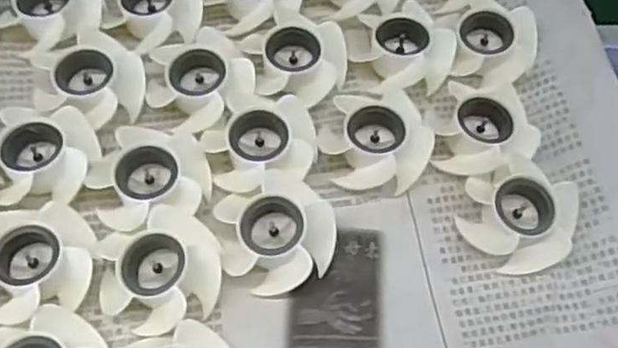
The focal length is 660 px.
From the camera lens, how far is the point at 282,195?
24.3cm

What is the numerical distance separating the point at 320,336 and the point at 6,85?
0.17m

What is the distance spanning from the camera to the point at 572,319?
23.9 centimetres

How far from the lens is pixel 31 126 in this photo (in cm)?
25.7

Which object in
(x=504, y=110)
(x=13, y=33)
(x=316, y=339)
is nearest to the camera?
(x=316, y=339)

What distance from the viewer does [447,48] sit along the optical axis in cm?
28.2

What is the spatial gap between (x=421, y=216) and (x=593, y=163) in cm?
7.2

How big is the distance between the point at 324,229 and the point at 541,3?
0.15 metres

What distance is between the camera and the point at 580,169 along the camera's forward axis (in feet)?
0.86

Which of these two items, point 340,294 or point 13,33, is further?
point 13,33

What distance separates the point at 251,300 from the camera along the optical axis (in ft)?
0.80

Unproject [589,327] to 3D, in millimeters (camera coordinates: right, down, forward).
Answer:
(102, 56, 237)

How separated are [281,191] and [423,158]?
5.8 centimetres

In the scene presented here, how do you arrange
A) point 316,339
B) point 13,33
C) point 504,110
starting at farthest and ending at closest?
point 13,33
point 504,110
point 316,339

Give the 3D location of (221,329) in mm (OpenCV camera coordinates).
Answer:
(-32, 56, 238)

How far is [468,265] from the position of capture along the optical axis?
251mm

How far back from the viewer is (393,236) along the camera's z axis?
0.840ft

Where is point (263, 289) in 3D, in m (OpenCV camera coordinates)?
(-0.017, 0.042, 0.243)

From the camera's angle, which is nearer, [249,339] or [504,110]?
[249,339]

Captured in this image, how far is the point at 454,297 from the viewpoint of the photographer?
24.5 cm

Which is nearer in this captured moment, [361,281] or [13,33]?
[361,281]

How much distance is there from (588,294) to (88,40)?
222mm

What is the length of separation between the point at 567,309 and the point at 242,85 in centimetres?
15.3
